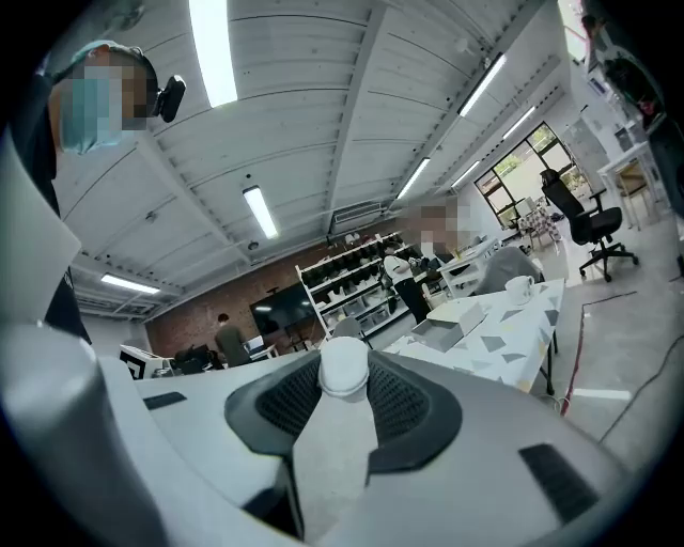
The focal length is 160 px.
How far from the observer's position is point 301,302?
3296 mm

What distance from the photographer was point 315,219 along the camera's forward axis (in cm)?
376.7

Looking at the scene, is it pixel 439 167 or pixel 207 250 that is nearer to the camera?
pixel 207 250

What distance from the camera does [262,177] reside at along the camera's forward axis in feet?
6.337

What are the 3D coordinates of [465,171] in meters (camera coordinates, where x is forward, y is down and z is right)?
(3.712, -3.064, 3.656)

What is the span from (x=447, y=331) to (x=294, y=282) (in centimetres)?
359.2

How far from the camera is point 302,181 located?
2.394 meters

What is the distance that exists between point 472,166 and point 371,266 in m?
4.312

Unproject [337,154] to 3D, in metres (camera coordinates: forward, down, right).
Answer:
(2.060, -1.744, -0.103)

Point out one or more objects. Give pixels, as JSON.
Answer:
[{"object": "tube", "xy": [343, 377]}, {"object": "white cup", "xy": [521, 285]}]

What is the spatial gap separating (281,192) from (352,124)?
150.0 centimetres

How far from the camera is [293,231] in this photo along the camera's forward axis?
3.756m

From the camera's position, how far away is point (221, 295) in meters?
3.408

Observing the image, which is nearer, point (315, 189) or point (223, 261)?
point (315, 189)

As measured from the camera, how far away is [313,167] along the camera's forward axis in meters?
2.208

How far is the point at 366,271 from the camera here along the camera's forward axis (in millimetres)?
3577

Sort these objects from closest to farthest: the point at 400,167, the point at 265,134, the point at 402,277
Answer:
the point at 265,134 < the point at 402,277 < the point at 400,167

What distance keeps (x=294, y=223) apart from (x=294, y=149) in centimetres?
156.6
